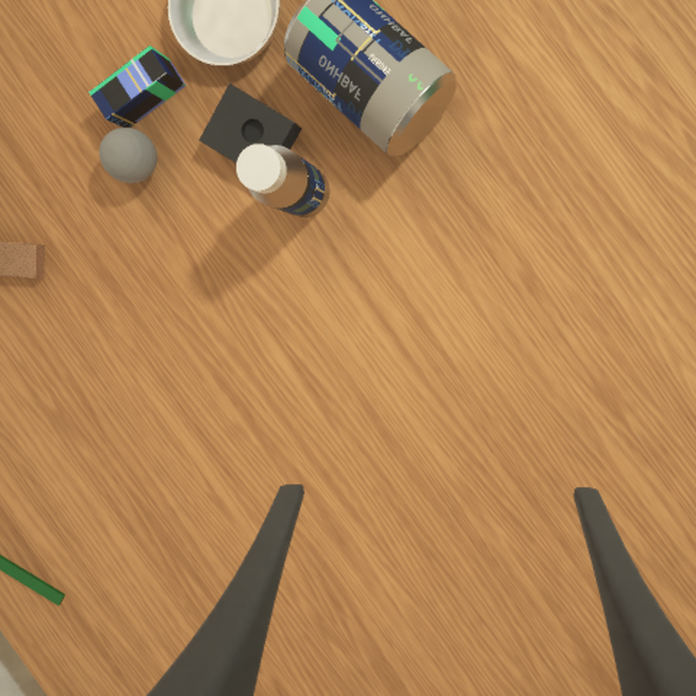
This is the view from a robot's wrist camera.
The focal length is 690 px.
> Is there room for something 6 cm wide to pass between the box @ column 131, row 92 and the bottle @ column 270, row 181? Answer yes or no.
yes
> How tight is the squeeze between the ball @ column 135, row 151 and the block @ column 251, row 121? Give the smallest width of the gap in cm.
4
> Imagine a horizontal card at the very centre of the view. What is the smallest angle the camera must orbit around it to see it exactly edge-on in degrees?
76
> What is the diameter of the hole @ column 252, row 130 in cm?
2
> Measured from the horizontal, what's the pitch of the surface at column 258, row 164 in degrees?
0
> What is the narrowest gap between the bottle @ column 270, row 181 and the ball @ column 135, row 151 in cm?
10
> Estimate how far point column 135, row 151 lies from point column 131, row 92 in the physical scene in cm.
5
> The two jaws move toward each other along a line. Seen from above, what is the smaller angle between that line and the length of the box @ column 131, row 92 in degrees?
33
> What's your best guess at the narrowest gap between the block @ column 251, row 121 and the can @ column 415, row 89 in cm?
3
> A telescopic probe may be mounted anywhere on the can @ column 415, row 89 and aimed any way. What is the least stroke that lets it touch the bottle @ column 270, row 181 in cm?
4
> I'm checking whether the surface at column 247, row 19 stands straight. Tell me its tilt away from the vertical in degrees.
90
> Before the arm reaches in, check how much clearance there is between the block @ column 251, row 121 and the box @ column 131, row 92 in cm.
4
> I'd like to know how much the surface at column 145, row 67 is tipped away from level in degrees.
0
